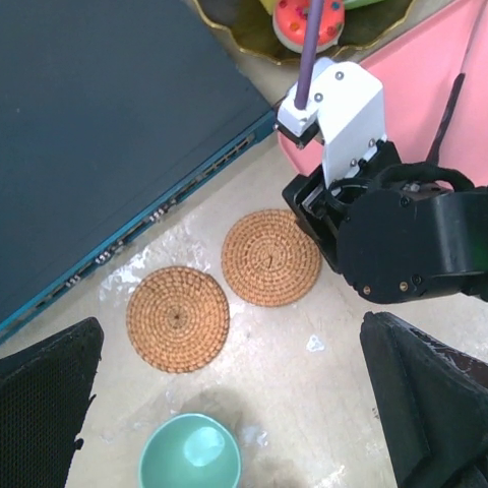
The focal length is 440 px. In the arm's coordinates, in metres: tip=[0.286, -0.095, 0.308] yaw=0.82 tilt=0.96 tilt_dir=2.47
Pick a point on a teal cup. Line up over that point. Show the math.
Teal cup: at (190, 454)
Going straight down, the gripper lands at: (286, 310)
Offset right in the image ≈ -0.095 m
Offset up in the image ≈ -0.140 m
Image right, in the arm's axes = (cos(yaw), sin(yaw)) = (cos(0.82), sin(0.82)) = (0.682, 0.731)
Image up, in the arm's axes = (-sin(yaw), cos(yaw)) = (-0.731, 0.682)
Move = offset right × image right + offset up × image up = -0.095 × (0.682, 0.731) + (-0.140) × (-0.731, 0.682) = (0.038, -0.165) m
New position = tip + move = (0.286, -0.095) + (0.038, -0.165) = (0.324, -0.260) m
Distance to move = √(0.038² + (-0.165)²) = 0.169 m
Lined up before moving (within 0.02 m)? 0.169 ≥ 0.02, so no
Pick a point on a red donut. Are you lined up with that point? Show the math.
Red donut: at (289, 31)
Going straight down, the gripper lands at: (286, 310)
Offset right in the image ≈ 0.008 m
Offset up in the image ≈ 0.259 m
Image right, in the arm's axes = (cos(yaw), sin(yaw)) = (cos(0.82), sin(0.82)) = (0.682, 0.731)
Image up, in the arm's axes = (-sin(yaw), cos(yaw)) = (-0.731, 0.682)
Move = offset right × image right + offset up × image up = 0.008 × (0.682, 0.731) + 0.259 × (-0.731, 0.682) = (-0.184, 0.182) m
New position = tip + move = (0.286, -0.095) + (-0.184, 0.182) = (0.102, 0.087) m
Distance to move = √((-0.184)² + 0.182²) = 0.259 m
Lined up (within 0.02 m)? 0.259 ≥ 0.02, so no
